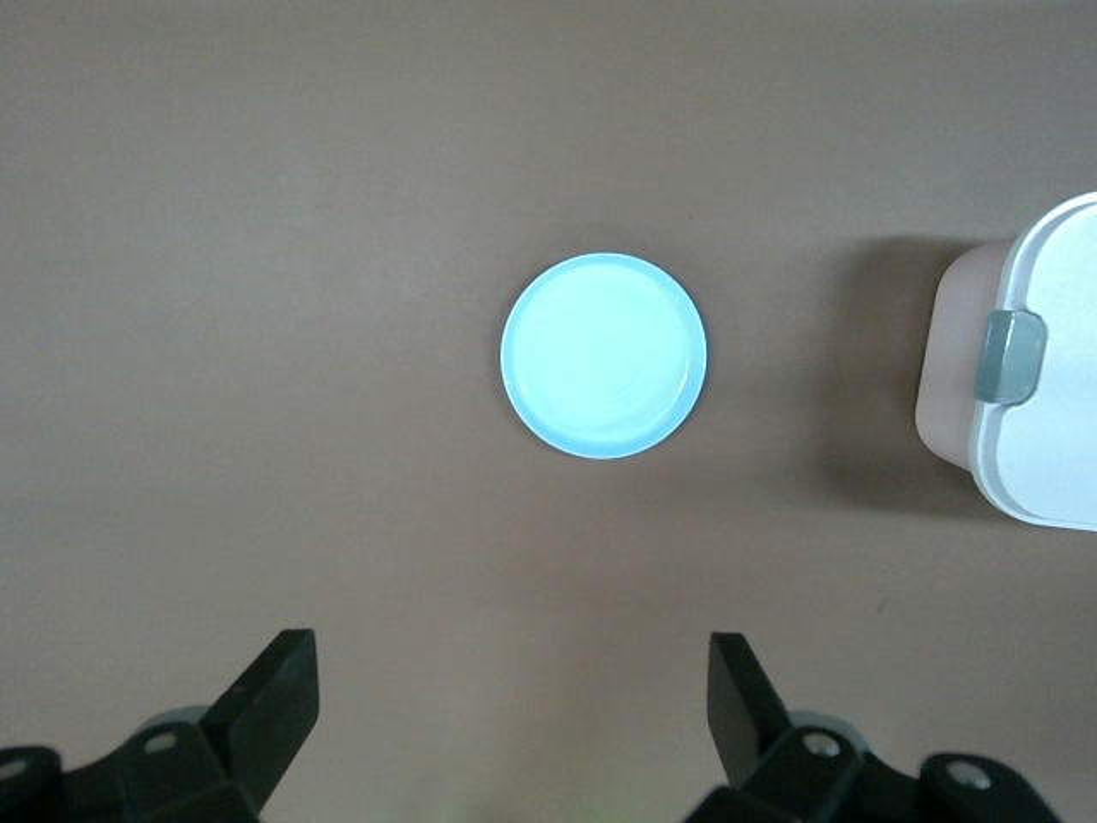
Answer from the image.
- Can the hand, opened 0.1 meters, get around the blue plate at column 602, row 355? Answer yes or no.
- No.
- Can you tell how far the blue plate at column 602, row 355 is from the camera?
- 24 inches or so.
